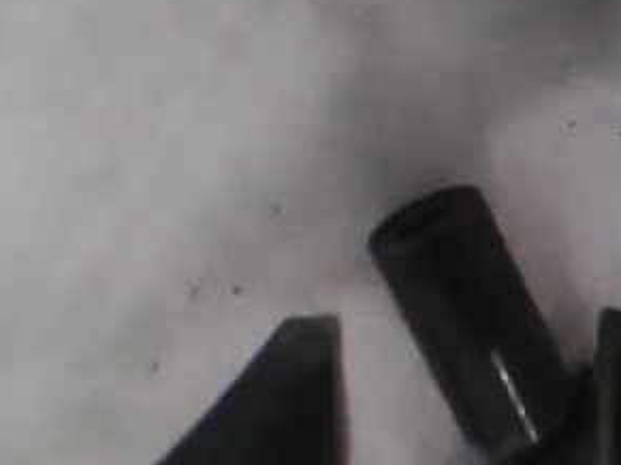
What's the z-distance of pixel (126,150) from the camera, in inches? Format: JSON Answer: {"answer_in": 5.3}
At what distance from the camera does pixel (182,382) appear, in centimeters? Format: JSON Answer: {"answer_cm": 14.3}
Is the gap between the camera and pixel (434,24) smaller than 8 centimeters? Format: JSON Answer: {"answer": false}
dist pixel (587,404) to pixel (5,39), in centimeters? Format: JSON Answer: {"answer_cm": 8.8}
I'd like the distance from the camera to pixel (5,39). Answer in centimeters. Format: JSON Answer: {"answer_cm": 13.1}
